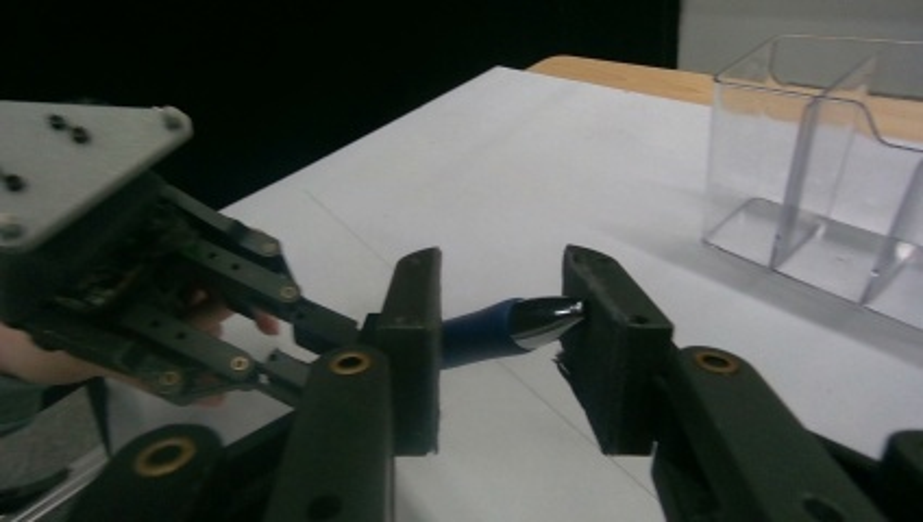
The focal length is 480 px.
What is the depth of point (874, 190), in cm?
19.0
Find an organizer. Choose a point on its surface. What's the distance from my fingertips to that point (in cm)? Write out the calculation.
Where the fingertips would meet: at (498, 287), depth ~ 11.2 cm
Organizer: at (815, 155), depth ~ 20.1 cm
Forward = object depth - fingertip depth = 20.1 - 11.2 = 8.9 cm
Right of the fingertips ~ 14.3 cm
Down from the fingertips ~ -5.1 cm
Total distance = sqrt(forward**2 + right**2 + down**2) = sqrt(8.9**2 + 14.3**2 + (-5.1)**2) = 17.6 cm
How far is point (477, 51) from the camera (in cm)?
138.6
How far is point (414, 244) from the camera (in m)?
0.357
